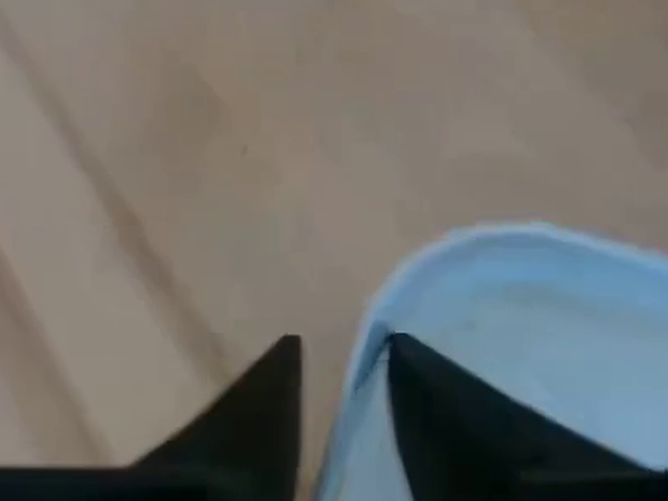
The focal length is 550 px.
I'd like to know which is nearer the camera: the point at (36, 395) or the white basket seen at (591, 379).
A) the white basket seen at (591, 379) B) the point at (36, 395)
A) the white basket seen at (591, 379)
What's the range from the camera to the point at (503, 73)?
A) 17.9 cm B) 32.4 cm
A) 17.9 cm
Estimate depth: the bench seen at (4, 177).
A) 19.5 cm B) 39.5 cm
A) 19.5 cm
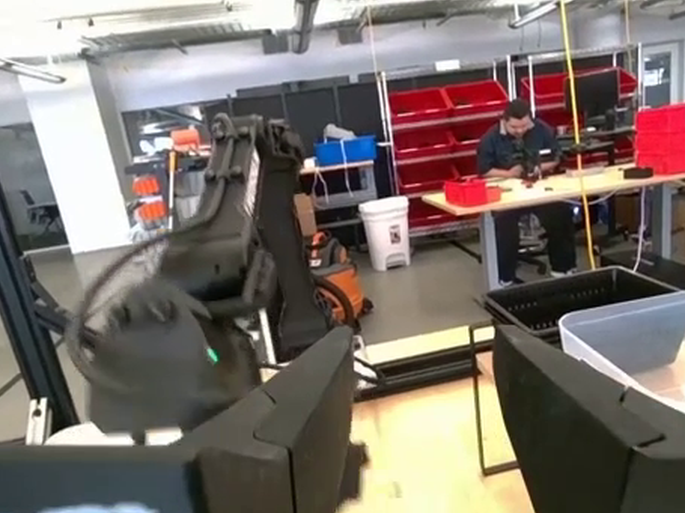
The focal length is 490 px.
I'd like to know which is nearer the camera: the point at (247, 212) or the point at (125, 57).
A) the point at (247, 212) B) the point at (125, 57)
A) the point at (247, 212)
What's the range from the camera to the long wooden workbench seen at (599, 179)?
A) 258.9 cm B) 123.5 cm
A) 258.9 cm
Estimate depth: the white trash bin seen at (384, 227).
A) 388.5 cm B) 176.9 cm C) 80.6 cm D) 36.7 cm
A) 388.5 cm
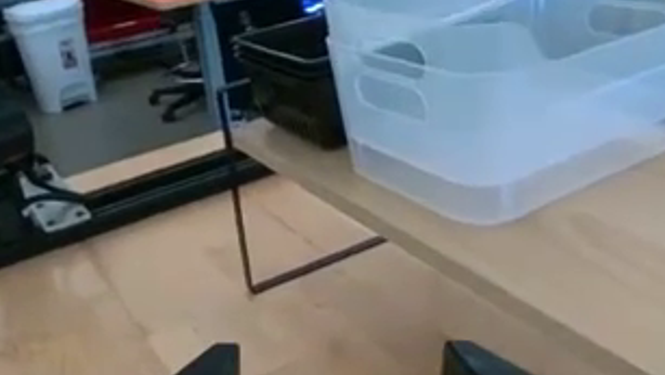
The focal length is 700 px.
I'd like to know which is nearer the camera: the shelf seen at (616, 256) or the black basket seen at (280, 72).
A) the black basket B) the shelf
B) the shelf
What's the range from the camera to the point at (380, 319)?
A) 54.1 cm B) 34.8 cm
A) 54.1 cm
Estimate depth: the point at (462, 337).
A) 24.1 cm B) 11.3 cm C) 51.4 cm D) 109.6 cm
C) 51.4 cm
